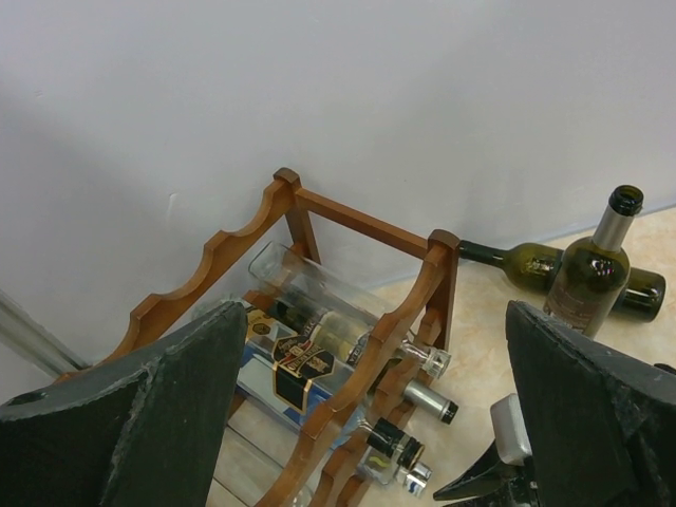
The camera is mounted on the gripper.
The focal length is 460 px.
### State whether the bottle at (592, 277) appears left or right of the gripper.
right

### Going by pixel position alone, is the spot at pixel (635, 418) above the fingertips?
no

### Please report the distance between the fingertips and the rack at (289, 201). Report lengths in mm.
411mm

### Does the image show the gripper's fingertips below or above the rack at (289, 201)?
below

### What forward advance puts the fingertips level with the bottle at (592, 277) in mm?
223mm

